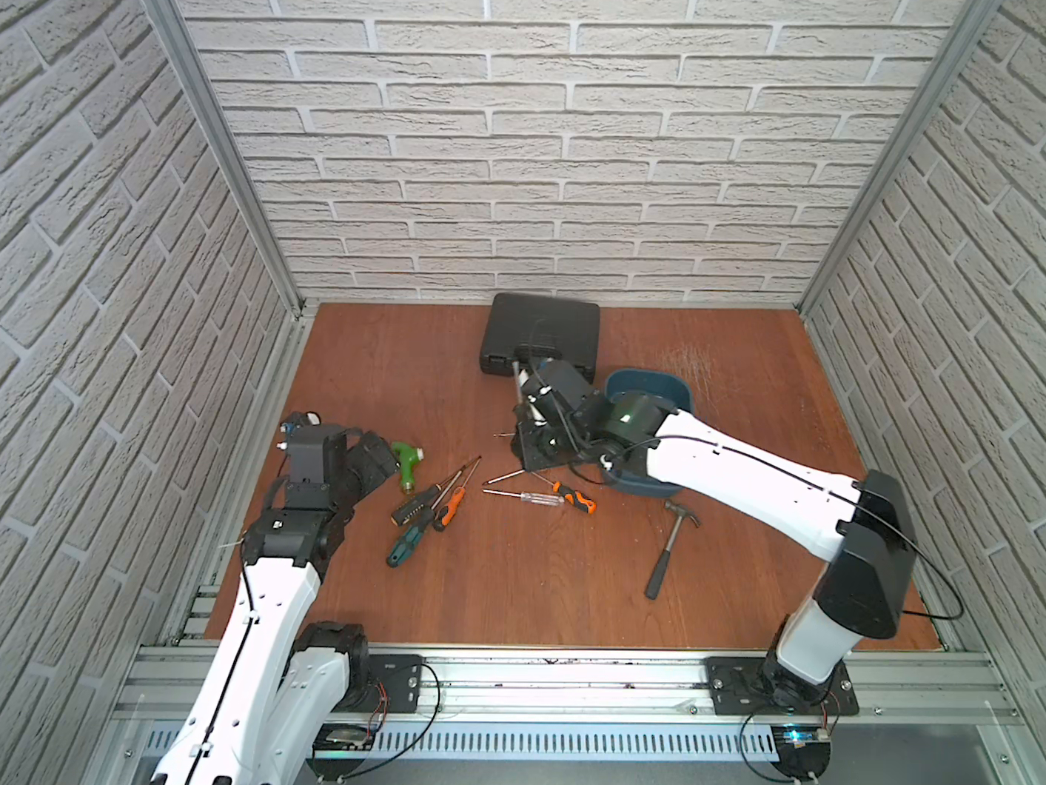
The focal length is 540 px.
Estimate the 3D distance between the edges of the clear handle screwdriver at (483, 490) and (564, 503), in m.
0.143
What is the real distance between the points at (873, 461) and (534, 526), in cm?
67.9
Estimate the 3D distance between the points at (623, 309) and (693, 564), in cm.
57.8
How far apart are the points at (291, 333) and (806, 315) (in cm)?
119.8
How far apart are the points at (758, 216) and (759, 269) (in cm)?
14.4
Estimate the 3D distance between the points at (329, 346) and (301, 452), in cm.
61.4
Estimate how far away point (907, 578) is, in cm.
47.8
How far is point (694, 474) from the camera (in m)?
0.521
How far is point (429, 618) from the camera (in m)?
0.814
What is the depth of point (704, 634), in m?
0.808
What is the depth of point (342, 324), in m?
1.199
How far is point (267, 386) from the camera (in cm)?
114.3
